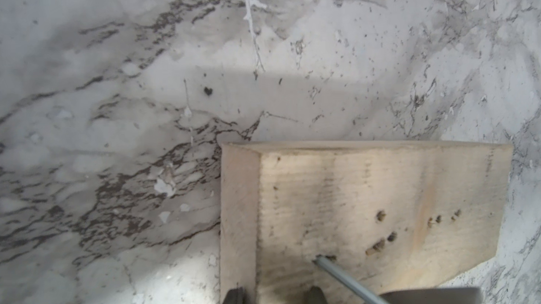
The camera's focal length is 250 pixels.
**What's the horizontal offset of the wooden block at pixel (x=398, y=208) from the tool tip in this view?**
Should be 58 mm right.

**How far forward along the gripper's axis does the wooden block at pixel (x=398, y=208) sit relative to the gripper's fingertips?**
Roughly 26 mm ahead of the tips.

**Teleop check: in the wrist view, should I jog up or down to line up with the wooden block at pixel (x=398, y=208), and how far?**
Estimate: 21 mm up.

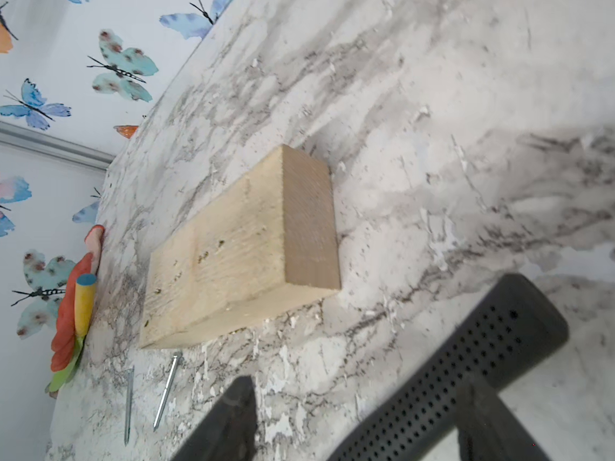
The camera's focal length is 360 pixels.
**What's the horizontal offset of the wood block at pixel (x=248, y=263) from the tool tip in this view?**
Should be 58 mm left.

**How far forward along the gripper's axis does the wood block at pixel (x=248, y=263) sit relative to the gripper's fingertips?**
Roughly 107 mm ahead of the tips.

